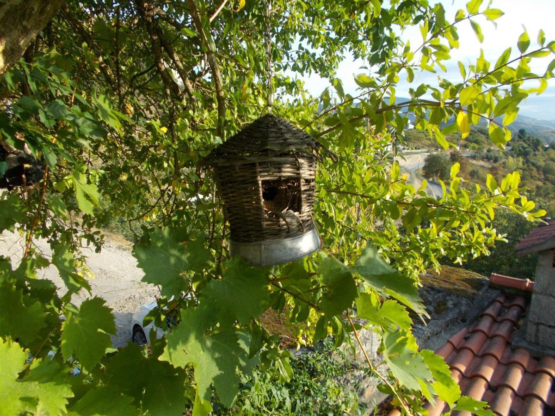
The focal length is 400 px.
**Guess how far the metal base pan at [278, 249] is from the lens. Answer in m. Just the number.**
0.673

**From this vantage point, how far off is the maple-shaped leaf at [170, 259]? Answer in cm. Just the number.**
59.5

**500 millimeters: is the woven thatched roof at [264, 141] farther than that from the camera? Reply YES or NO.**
YES.

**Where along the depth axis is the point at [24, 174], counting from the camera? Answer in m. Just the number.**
0.822

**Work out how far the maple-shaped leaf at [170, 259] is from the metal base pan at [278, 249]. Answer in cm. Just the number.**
17.9

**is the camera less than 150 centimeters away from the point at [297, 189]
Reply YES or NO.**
YES.

